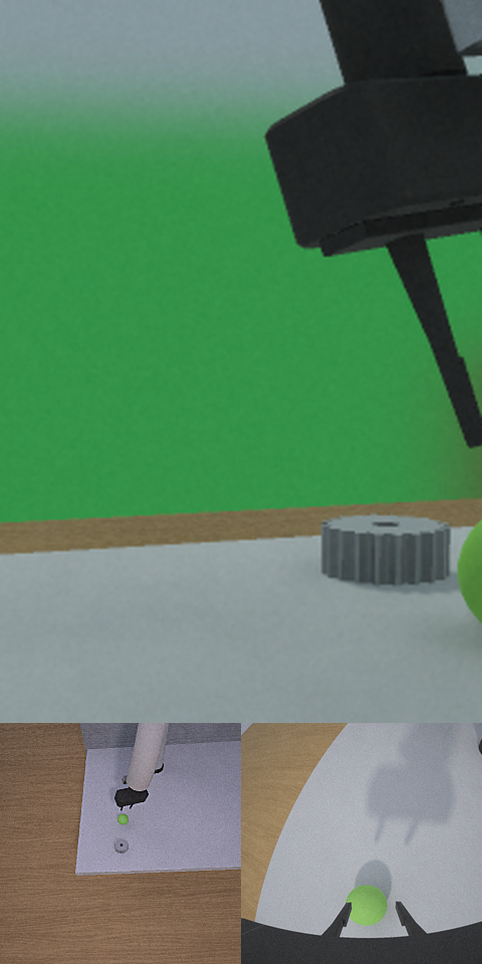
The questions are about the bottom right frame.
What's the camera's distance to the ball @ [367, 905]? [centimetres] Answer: 14.9 cm
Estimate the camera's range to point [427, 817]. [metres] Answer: 0.208 m
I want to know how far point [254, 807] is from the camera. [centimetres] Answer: 129.9 cm
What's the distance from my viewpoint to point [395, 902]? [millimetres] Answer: 187 mm
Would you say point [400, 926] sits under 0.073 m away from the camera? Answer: no
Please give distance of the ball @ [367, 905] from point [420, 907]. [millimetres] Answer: 78 mm
